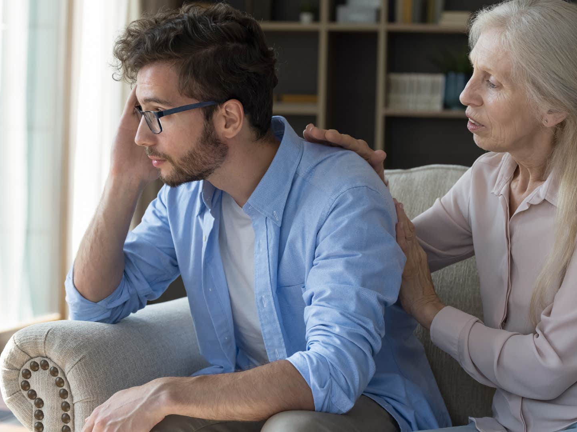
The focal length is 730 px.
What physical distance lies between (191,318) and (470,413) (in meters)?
0.67

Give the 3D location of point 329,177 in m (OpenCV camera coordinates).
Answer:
(0.08, -0.07, 1.36)

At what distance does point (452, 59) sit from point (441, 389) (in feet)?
10.0

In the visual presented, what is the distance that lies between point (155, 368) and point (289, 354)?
0.93 ft

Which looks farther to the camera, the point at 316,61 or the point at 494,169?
the point at 316,61

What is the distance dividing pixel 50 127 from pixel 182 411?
2888 millimetres

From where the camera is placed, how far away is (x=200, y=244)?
60.1 inches

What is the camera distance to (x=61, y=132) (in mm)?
3762

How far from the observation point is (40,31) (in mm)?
3617

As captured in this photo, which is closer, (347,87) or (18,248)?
(18,248)

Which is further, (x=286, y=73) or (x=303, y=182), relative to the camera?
(x=286, y=73)

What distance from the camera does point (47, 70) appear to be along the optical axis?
3.67m

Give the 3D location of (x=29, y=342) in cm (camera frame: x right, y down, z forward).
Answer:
(-47, 23, 134)

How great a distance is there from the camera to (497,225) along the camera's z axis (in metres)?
1.39

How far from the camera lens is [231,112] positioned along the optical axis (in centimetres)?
143

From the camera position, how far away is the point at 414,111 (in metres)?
4.29

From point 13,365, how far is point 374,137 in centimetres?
356

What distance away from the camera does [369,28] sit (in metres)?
4.25

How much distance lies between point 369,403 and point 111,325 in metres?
0.54

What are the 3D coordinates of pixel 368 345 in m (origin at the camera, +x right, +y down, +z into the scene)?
(0.13, 0.21, 1.18)

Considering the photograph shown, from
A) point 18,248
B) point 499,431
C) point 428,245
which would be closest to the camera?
point 499,431

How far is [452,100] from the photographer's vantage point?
428 centimetres

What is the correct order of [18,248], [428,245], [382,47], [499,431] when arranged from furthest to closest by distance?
[382,47] → [18,248] → [428,245] → [499,431]
